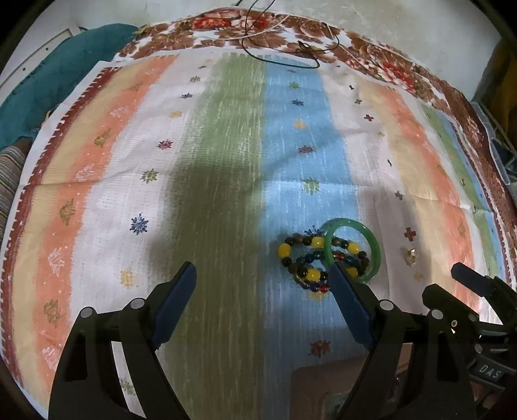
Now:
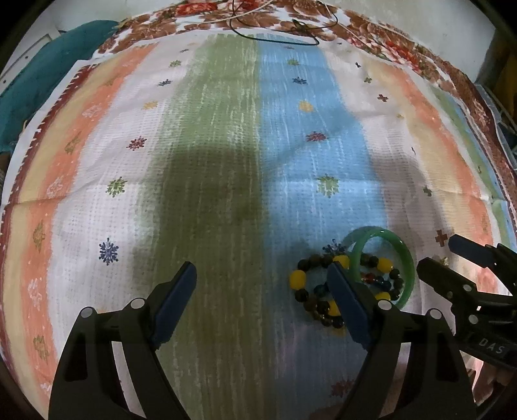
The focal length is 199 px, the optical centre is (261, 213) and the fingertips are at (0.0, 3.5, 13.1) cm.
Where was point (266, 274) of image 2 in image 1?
[261, 245]
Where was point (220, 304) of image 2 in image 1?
[226, 264]
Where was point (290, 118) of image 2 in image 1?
[287, 134]
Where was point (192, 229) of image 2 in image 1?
[209, 211]
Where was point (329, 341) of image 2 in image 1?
[308, 303]
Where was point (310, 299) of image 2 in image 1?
[292, 265]
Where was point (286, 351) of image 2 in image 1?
[273, 306]
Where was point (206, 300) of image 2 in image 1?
[216, 261]
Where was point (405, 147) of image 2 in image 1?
[380, 159]
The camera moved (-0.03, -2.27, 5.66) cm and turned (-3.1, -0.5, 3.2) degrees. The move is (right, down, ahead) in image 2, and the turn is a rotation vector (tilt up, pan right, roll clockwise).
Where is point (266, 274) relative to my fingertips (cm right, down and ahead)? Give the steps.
In image 1: (261, 245)
Lens distortion: small
Corrected for the turn = (261, 245) rotated by (3.1, 0.5, -3.2) degrees = (264, 234)
Disparity in y = 234 - 274 = -40 px
Pixels from centre = 234 - 213 = 21 px
Depth = (focal length * move down - pixels from centre * move ahead) / disparity = (199 * (-2.27) - 21 * 5.66) / (-40) = (-451.73 - 118.86) / (-40) = -570.59 / (-40) = 14.3 cm
Right of the camera = (x - centre x) * depth / focal length = (266 - 261) * 14.3 / 199 = 0.4 cm
Down from the camera = (y - centre y) * depth / focal length = (274 - 213) * 14.3 / 199 = 4.4 cm
From the fingertips = (right, down, depth) - fingertips = (0.4, 4.4, 14.3) - (0.0, 3.5, 13.1) = (0.4, 0.9, 1.2) cm
Between the fingers? maybe
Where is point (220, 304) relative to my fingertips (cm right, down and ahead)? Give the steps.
In image 1: (226, 264)
Lens distortion: too large to triangulate
Depth ~ 12.3 cm
Right of the camera ~ -2.8 cm
Down from the camera ~ 6.2 cm
From the fingertips = (right, down, depth) - fingertips = (-2.8, 6.2, 12.3) - (0.0, 3.5, 13.1) = (-2.8, 2.7, -0.8) cm
Between the fingers? no
